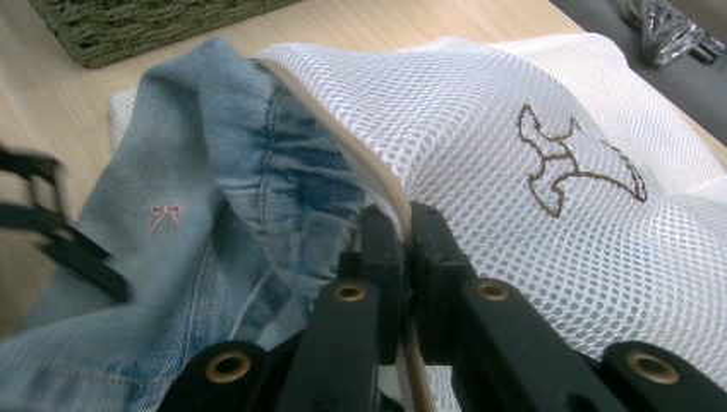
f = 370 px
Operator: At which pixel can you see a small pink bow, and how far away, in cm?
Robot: 163,213, 20 centimeters
